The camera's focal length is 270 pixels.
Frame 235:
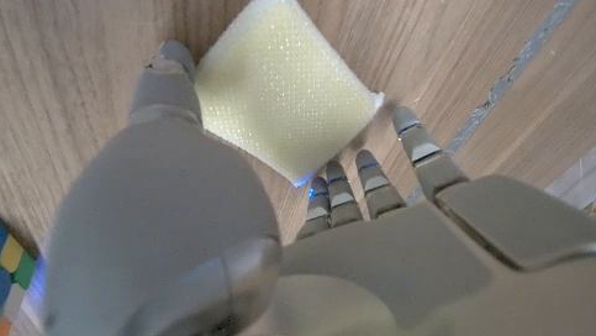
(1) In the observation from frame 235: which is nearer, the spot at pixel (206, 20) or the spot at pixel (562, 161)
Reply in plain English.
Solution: Closer: the spot at pixel (206, 20)
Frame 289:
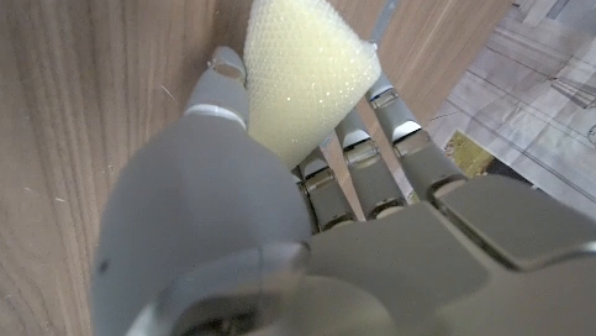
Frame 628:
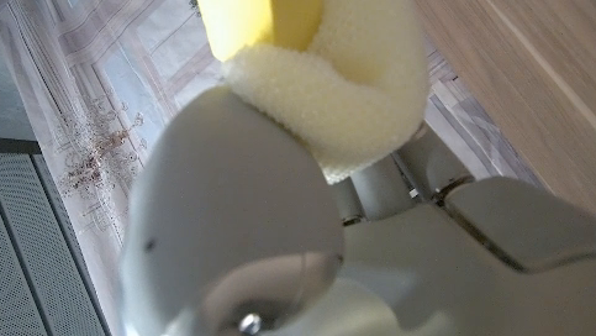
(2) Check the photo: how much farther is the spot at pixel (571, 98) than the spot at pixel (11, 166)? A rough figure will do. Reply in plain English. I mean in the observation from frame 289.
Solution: It's 0.20 meters farther away.
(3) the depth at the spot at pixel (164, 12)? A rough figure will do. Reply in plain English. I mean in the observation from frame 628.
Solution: About 0.61 meters.
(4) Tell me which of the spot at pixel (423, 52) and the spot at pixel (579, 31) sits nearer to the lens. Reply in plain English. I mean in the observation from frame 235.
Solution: the spot at pixel (423, 52)
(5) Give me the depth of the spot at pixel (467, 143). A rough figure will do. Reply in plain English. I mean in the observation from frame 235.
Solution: The spot at pixel (467, 143) sits about 0.23 meters away.
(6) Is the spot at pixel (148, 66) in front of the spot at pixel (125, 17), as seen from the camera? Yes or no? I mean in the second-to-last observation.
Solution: no
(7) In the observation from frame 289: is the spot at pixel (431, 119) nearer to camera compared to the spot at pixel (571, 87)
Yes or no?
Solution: no
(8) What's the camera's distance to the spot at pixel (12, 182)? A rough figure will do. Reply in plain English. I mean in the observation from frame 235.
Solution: Roughly 0.14 meters.
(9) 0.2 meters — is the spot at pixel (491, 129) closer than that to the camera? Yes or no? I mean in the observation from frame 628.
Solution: no
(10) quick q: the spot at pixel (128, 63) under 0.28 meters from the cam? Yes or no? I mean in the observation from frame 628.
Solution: no
